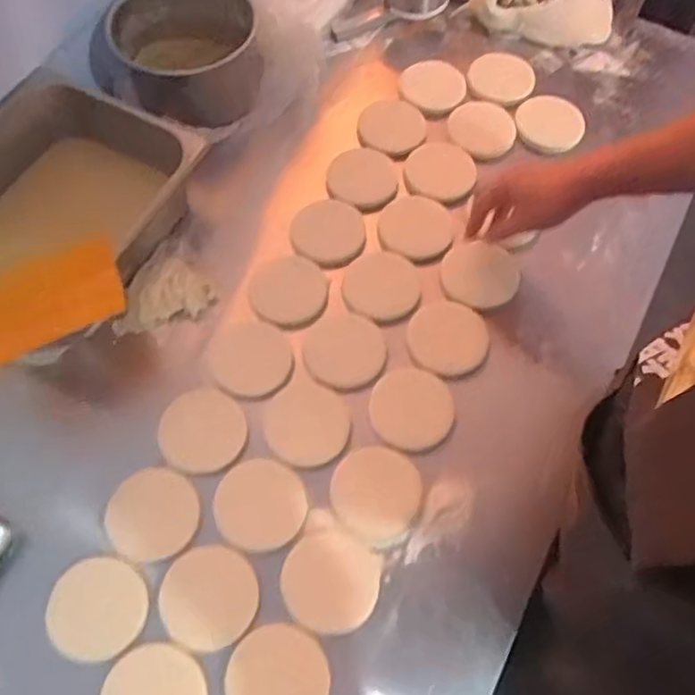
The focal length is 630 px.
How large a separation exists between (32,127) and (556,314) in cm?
68.8

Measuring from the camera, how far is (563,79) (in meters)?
0.962

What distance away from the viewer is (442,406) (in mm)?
731

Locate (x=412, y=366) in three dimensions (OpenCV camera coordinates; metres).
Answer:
(0.075, 0.022, 0.739)

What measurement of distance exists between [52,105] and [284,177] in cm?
29.6

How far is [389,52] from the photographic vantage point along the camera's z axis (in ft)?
3.213

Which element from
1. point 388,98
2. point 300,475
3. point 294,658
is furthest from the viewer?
point 388,98

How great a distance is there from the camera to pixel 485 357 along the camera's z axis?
0.754m

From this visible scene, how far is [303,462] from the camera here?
0.703 metres

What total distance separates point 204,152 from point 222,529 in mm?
444

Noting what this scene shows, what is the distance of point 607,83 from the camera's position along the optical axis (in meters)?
0.974

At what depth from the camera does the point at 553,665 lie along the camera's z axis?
2.027 feet

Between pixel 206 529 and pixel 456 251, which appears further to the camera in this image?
pixel 456 251

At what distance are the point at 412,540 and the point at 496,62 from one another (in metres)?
0.714

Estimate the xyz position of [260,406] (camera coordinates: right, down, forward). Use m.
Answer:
(-0.100, 0.068, 0.727)

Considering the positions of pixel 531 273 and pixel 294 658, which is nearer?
pixel 294 658

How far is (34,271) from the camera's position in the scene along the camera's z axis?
2.127ft

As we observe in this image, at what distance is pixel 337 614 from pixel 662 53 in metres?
0.940

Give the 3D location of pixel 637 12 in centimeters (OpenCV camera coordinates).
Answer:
(45.6, -52.7, 99.7)

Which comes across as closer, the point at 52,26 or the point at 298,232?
the point at 298,232

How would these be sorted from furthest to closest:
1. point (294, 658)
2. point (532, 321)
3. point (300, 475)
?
point (532, 321) > point (300, 475) > point (294, 658)

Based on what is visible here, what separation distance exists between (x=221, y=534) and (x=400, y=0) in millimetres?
856

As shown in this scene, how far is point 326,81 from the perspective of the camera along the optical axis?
93.8 centimetres
